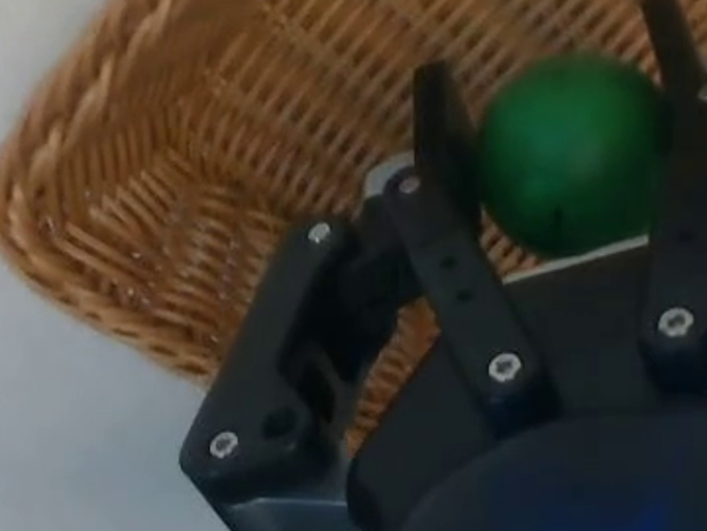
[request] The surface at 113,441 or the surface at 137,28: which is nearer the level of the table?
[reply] the surface at 113,441
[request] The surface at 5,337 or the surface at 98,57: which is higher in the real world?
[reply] the surface at 98,57
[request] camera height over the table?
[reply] roughly 29.3 cm
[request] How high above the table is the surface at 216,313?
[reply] roughly 4.6 cm
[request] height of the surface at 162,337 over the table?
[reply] roughly 6.3 cm
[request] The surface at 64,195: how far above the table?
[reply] roughly 5.3 cm
